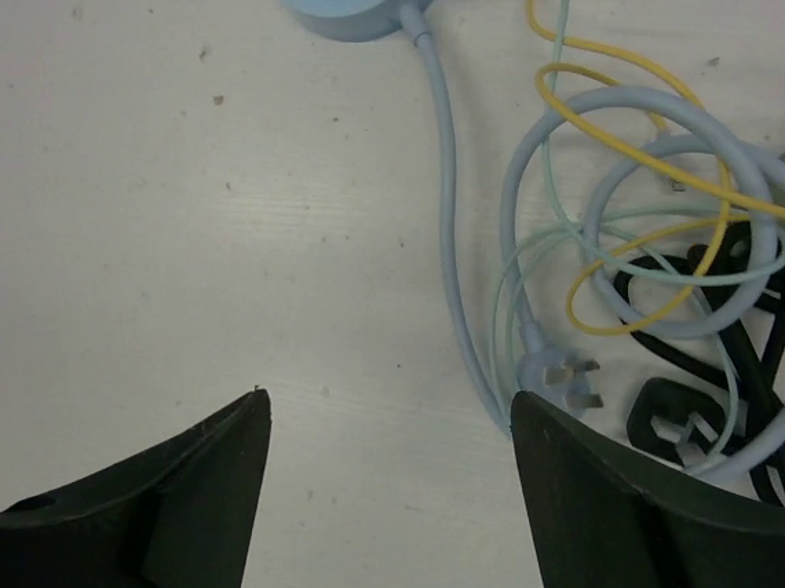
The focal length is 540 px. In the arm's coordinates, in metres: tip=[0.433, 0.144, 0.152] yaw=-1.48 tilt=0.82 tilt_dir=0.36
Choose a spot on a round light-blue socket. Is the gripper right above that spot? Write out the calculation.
Round light-blue socket: pixel (361, 26)
Where the gripper would land: (465, 349)
Error right in the picture ~ -0.048 m
Error up in the picture ~ 0.155 m
Picture right, in the arm's axes = (cos(yaw), sin(yaw)) = (cos(-1.48), sin(-1.48)) = (0.091, -0.996)
Picture up, in the arm's axes = (-sin(yaw), cos(yaw)) = (0.996, 0.091)
Move = error right * picture right + error up * picture up = -0.048 * (0.091, -0.996) + 0.155 * (0.996, 0.091) = (0.150, 0.062) m
Target = tip + move = (0.433, 0.144) + (0.150, 0.062) = (0.583, 0.206) m
Distance to move = sqrt(0.150**2 + 0.062**2) = 0.162 m
Lined up (within 0.02 m)? 0.162 >= 0.02, so no
